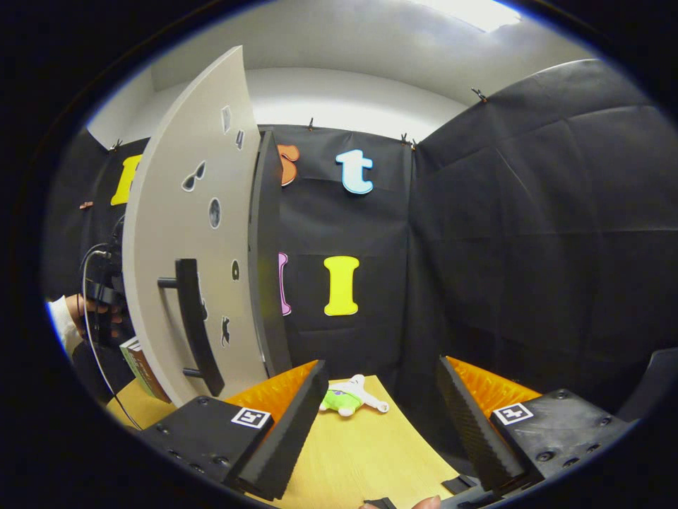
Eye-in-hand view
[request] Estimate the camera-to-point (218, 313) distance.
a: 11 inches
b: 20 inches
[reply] a: 11 inches
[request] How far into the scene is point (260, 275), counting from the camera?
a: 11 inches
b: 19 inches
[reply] b: 19 inches
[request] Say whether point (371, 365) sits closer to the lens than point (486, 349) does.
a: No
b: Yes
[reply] a: No
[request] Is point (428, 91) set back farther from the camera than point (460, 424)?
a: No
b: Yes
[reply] b: Yes
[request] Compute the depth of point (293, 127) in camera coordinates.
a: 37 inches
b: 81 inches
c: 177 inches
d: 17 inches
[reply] a: 37 inches
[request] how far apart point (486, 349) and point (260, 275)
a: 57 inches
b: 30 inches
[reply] b: 30 inches
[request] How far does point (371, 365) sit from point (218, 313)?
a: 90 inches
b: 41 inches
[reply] b: 41 inches
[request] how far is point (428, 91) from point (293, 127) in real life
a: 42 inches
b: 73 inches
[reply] a: 42 inches
